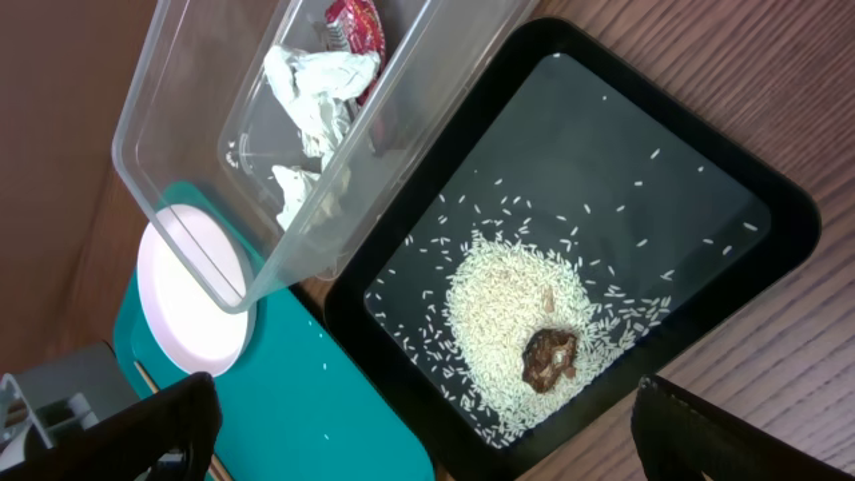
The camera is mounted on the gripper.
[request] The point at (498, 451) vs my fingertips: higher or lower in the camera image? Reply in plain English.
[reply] The point at (498, 451) is lower in the camera image.
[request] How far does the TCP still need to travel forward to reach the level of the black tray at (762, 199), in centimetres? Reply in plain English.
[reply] Depth-wise, along the approach, the black tray lies in front of the fingers by 15.2 centimeters.
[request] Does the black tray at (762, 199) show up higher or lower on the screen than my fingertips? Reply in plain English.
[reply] The black tray at (762, 199) is higher in the shot.
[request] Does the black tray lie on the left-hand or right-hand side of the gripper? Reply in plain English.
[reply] Aligning the TCP with the black tray requires a shift to the right.
